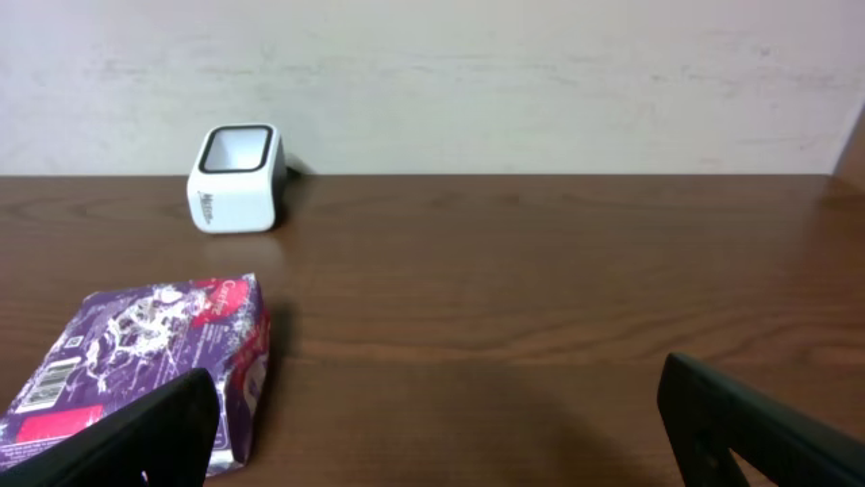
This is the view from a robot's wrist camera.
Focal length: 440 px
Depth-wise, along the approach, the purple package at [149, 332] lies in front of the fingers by 14.9 centimetres.
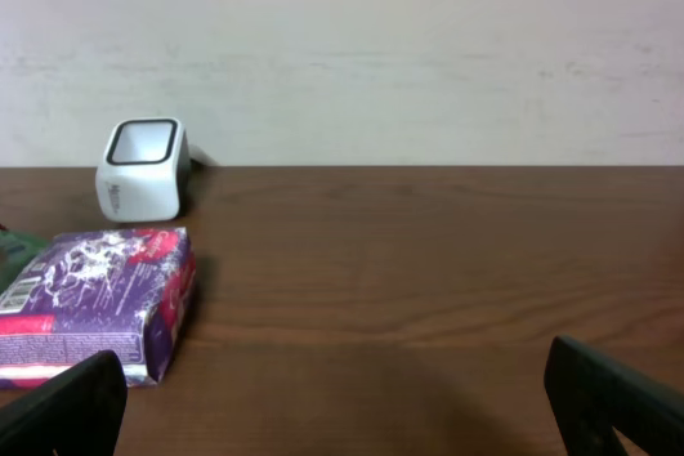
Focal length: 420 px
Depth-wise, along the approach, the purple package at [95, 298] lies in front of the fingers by 16.3 centimetres.
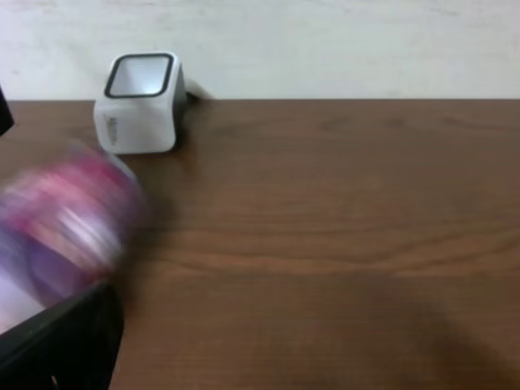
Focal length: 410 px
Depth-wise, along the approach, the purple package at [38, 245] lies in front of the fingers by 14.0 centimetres.
